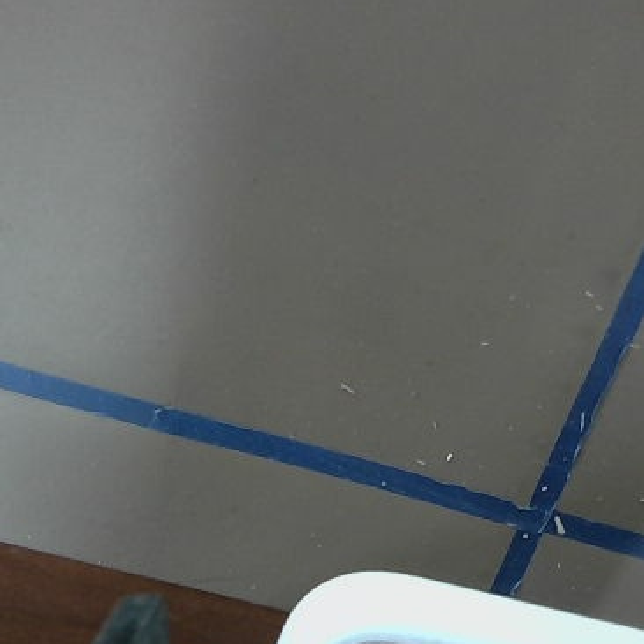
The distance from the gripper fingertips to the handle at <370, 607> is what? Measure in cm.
1.1
